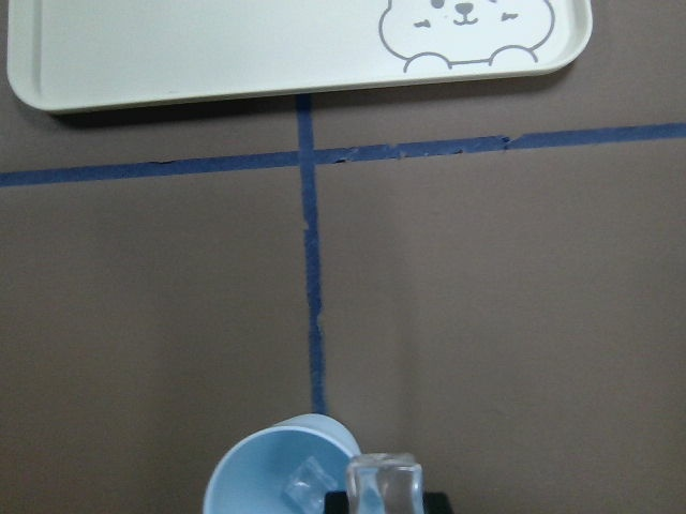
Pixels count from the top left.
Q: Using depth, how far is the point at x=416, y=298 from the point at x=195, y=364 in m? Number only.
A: 0.144
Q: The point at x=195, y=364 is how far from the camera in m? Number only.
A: 0.311
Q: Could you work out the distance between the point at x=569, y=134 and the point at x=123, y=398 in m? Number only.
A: 0.326
